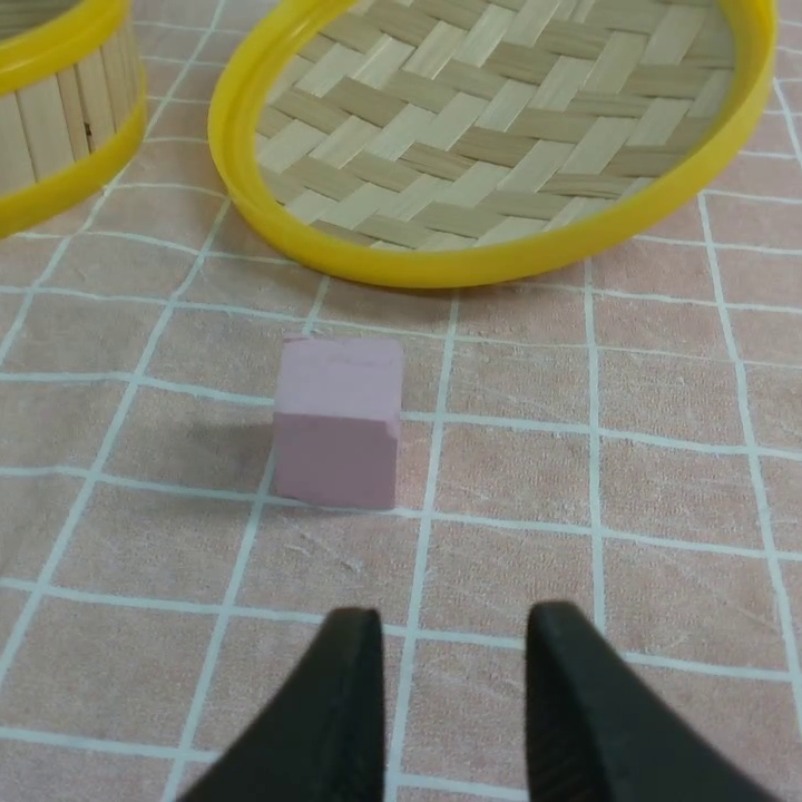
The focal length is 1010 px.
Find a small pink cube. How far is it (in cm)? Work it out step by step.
Location: (342, 374)
Opposite edges: (332, 505), (341, 340)
Apparent size = √((341 - 332)² + (505 - 340)²) = 165 px
Actual size ≈ 4.7 cm
Depth = focal length × actual size / apparent size = 1010 × 4.7 / 165 = 28.8 cm
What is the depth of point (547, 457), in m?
0.306
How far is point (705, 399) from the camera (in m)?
0.329
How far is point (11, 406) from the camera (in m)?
0.315
